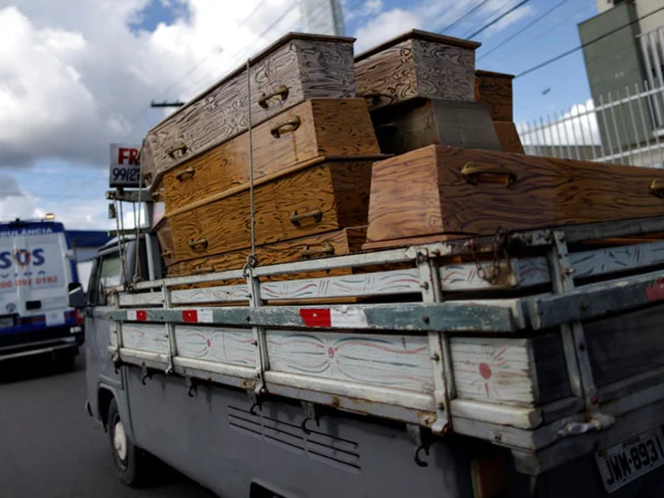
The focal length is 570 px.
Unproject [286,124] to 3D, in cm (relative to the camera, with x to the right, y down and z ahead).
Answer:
(-26, -69, 317)

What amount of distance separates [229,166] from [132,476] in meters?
2.76

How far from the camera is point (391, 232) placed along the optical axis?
224 centimetres

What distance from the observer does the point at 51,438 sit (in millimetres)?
6411

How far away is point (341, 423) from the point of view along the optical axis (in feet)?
7.43

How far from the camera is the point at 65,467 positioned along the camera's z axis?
534cm

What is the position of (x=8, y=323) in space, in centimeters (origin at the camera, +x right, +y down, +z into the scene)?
(-606, 139, 1054)

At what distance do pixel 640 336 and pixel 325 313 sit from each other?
1099 millimetres

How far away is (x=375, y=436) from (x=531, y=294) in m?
0.82

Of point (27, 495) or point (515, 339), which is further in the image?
point (27, 495)

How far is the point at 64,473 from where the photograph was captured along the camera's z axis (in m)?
5.18

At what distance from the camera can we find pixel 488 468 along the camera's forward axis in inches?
72.4

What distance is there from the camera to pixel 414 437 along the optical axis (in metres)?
1.87

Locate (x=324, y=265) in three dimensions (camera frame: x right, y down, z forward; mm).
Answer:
(-31, 64, 2219)

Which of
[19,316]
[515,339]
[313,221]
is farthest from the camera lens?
[19,316]

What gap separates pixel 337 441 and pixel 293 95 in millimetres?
1884

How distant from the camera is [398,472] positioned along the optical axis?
2022 millimetres

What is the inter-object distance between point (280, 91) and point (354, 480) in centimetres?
210

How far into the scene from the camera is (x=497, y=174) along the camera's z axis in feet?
7.10

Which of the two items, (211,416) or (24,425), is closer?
(211,416)

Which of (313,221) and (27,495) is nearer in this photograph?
(313,221)

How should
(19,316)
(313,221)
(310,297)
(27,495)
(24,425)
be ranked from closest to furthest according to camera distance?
(310,297) < (313,221) < (27,495) < (24,425) < (19,316)

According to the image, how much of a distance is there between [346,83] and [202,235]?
1.46 meters
